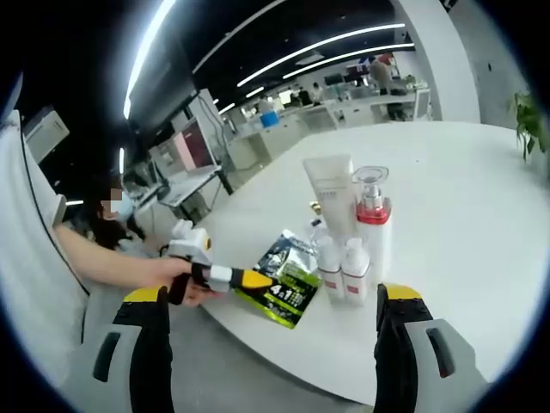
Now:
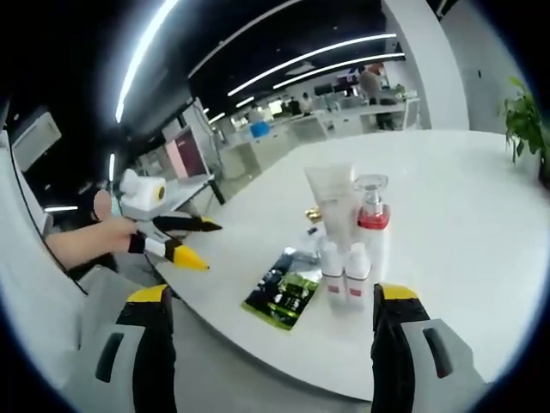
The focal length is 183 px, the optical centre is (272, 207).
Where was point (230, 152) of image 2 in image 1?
[240, 142]
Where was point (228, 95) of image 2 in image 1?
[237, 85]
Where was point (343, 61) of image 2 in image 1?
[352, 51]
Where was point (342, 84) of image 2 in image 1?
[352, 74]
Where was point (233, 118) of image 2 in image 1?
[243, 108]
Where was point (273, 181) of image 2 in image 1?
[281, 171]
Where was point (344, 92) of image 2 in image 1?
[354, 82]
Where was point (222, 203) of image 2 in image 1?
[230, 193]
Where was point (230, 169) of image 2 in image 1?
[239, 160]
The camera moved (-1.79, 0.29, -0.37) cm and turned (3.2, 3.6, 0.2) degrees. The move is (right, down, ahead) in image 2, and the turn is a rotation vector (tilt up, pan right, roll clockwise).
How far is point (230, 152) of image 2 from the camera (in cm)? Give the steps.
Same point in image 1: (240, 142)
Lens distortion: small
Without the rotation = (240, 142) rotated by (-3.2, -3.6, -0.2) degrees = (228, 153)
Shift in x = 228 − 230 = -2 px, too small to triangulate
Depth ≈ 360.1 cm
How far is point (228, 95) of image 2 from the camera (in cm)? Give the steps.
Same point in image 1: (237, 85)
Lens distortion: too large to triangulate
Depth ≈ 421.5 cm
